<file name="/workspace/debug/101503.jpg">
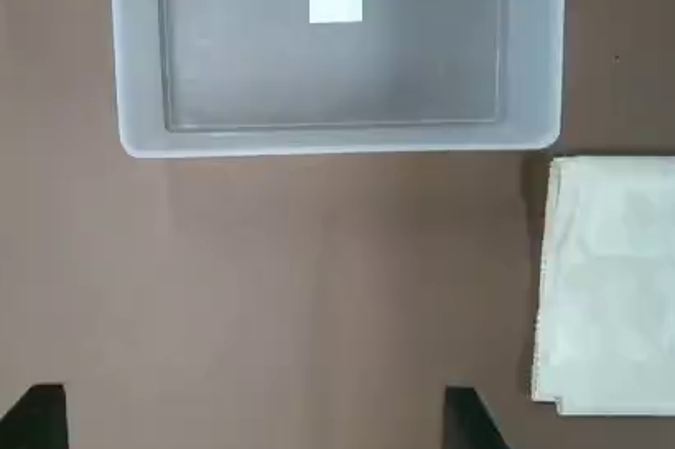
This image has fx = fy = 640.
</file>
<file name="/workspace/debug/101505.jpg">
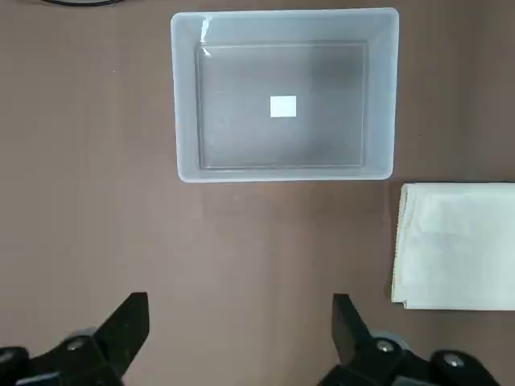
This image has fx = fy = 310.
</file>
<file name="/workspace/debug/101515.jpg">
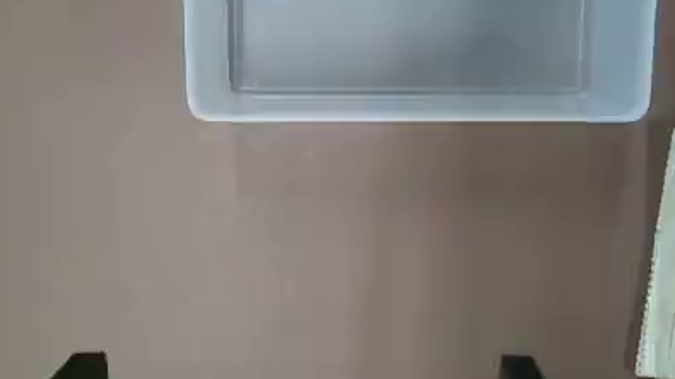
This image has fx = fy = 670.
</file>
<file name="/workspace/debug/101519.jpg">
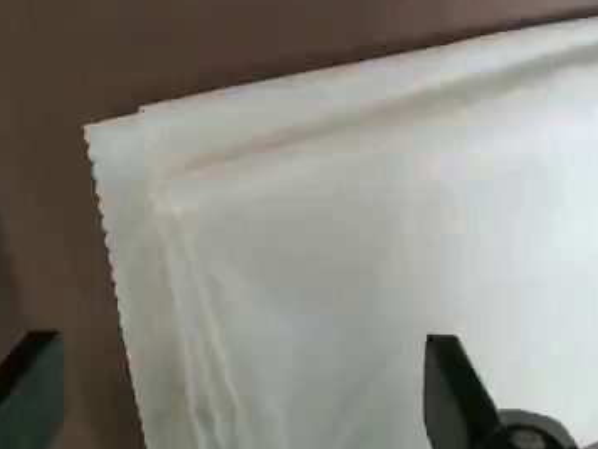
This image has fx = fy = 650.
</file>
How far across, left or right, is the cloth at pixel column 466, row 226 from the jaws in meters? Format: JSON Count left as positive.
{"left_m": -0.086}

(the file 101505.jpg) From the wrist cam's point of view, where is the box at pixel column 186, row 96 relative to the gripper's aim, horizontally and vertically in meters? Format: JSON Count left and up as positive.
{"left_m": 0.113, "up_m": 0.166}

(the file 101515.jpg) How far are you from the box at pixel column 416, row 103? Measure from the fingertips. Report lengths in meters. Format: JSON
{"result_m": 0.379}

